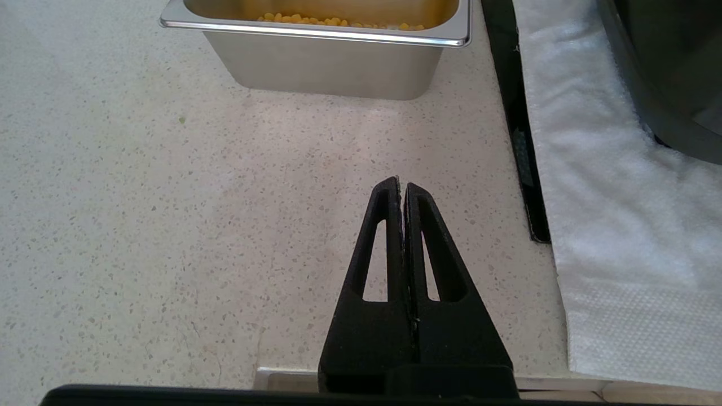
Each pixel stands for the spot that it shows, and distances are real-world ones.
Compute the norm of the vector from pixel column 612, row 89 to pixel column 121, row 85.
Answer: around 49.5 cm
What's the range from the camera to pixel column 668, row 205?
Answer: around 29.1 cm
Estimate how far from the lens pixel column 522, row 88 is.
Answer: around 35.9 cm
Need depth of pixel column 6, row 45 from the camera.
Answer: around 41.7 cm
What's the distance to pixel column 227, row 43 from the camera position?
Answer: around 30.4 cm
